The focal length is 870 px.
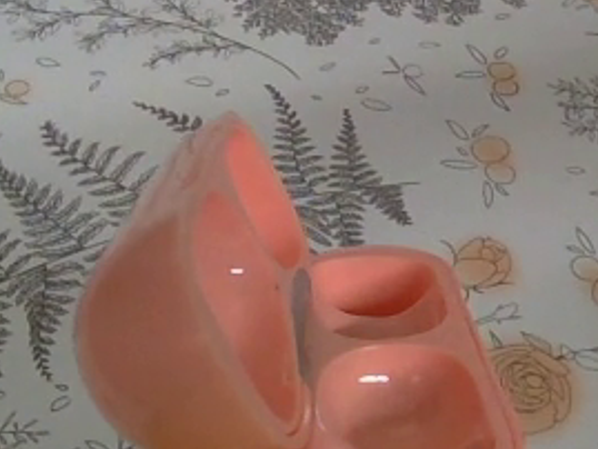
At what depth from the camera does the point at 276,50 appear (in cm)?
30.5

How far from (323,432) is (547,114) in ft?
0.78

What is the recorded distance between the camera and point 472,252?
25.8 centimetres

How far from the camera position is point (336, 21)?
31.5 centimetres

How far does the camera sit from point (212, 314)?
6.2 cm

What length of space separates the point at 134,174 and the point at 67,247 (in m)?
0.03

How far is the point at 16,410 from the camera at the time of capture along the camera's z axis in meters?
0.23

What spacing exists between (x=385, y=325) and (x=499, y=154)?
204 mm

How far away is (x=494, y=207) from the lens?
0.27 meters

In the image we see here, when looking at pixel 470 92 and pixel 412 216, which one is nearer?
pixel 412 216

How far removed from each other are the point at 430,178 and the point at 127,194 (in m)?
0.09

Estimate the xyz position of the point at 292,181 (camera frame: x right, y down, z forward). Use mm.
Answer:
(-2, -14, 273)

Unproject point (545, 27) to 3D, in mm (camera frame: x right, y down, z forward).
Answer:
(92, -73, 314)

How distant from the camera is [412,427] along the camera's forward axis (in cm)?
7.5

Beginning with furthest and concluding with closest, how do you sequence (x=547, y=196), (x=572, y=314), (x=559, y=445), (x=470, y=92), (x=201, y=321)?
1. (x=470, y=92)
2. (x=547, y=196)
3. (x=572, y=314)
4. (x=559, y=445)
5. (x=201, y=321)

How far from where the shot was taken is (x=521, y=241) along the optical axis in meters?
0.26

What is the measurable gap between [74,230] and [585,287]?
0.15 metres

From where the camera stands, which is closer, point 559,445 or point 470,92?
point 559,445

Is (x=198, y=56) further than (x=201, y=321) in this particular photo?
Yes

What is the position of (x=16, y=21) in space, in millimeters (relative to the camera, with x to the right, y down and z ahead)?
(-99, -72, 313)

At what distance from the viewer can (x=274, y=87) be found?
0.969ft

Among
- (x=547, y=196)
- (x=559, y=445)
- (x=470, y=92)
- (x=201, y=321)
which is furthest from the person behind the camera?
(x=470, y=92)

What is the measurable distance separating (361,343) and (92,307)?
0.02 meters
